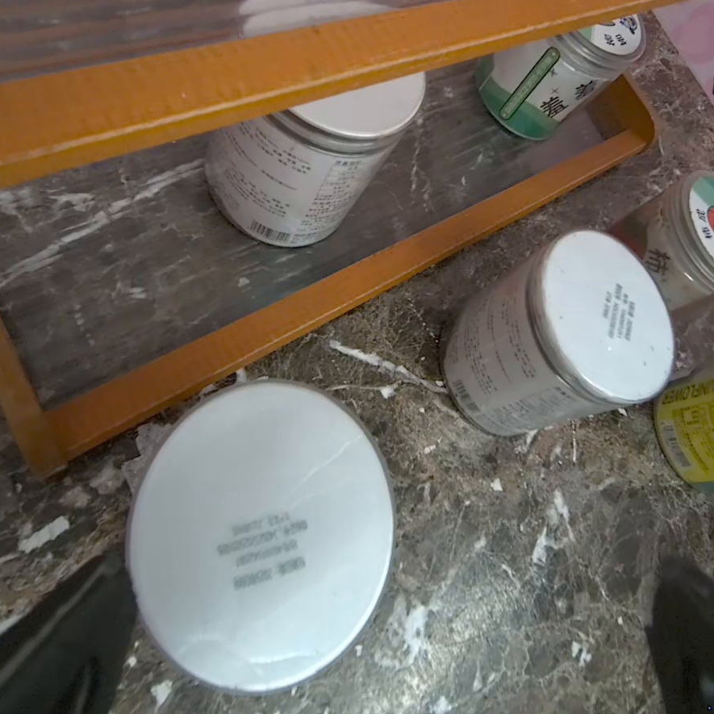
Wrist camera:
how wide would u say the white-lidded container at (262,511) is
82 mm
Looking at the picture, what's the actual width of the white-lidded jar at (558,347)?
78 mm
What's nearer the camera in this picture, the white-lidded container at (262,511) or the green-label jar at (536,81)?
the white-lidded container
Please report the distance between the lens and the white-lidded jar at (558,347).
249 mm
Before I go further, how long is the white-lidded jar at (558,347)?
124 mm
